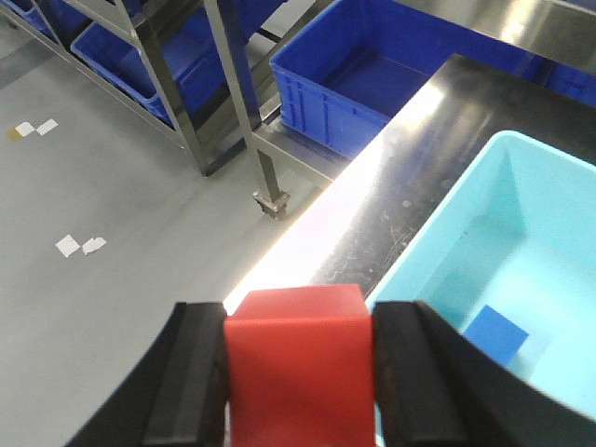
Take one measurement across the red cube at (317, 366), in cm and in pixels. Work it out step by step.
Actual size ≈ 3.2 cm
Edges: (229, 368), (372, 365)
Size in the image = √((372 − 229)² + (368 − 365)²) = 143 px
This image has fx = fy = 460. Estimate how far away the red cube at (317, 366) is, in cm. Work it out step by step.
Distance = focal length × actual size / size in the image = 460 × 3.2 / 143 = 10.3 cm
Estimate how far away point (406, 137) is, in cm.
49.5
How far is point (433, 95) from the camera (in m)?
0.528
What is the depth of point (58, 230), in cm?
146.1
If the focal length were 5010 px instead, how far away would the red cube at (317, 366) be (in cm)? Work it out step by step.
Distance = focal length × actual size / size in the image = 5010 × 3.2 / 143 = 112.1 cm
